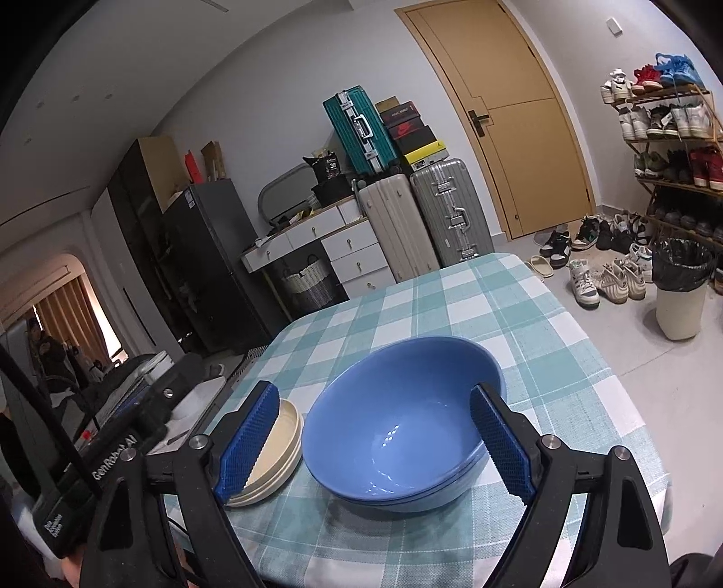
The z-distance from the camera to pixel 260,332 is 2.1 m.
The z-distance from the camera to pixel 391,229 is 1.6 m.
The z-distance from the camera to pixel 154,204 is 1.8 m.
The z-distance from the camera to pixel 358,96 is 1.3 m.
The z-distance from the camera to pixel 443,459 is 0.2 m.
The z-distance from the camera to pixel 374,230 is 1.6 m.
